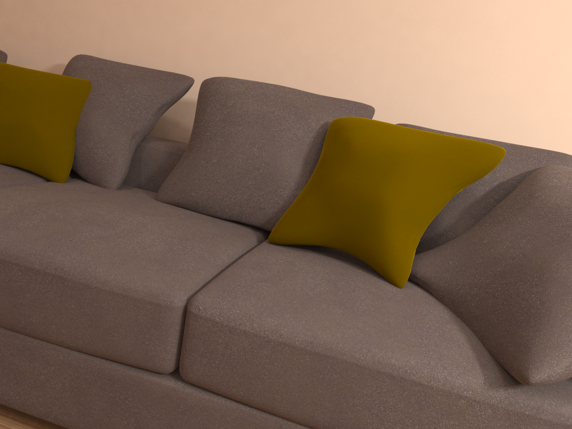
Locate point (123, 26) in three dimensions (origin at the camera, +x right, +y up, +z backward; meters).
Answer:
(-0.88, 1.02, -2.69)

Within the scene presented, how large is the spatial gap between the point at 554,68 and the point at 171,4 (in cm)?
190

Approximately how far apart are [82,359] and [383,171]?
103 cm

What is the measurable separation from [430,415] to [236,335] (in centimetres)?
48

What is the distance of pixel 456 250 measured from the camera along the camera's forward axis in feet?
4.83

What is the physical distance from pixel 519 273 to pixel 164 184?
1.40 meters

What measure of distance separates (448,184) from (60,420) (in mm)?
1339

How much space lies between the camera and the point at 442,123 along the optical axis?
2.37 metres

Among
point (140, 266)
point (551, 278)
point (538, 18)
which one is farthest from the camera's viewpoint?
point (538, 18)

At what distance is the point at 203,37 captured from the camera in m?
2.59

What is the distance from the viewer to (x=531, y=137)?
7.50ft

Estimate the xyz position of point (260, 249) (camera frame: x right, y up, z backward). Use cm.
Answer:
(-9, -12, -169)

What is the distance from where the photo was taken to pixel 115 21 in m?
2.70

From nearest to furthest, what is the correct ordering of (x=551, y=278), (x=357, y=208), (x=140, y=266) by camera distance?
(x=551, y=278)
(x=140, y=266)
(x=357, y=208)

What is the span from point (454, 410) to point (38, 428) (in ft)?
3.87

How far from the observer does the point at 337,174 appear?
1653 mm

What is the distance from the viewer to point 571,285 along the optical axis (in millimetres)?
1115

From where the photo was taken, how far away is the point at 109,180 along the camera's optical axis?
6.97 ft

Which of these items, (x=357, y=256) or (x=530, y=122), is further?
(x=530, y=122)

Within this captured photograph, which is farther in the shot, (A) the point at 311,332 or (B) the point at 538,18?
(B) the point at 538,18

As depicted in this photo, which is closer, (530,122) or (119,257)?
(119,257)

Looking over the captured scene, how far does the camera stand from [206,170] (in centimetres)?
195

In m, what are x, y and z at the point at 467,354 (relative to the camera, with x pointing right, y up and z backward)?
(0.43, -0.33, -1.18)
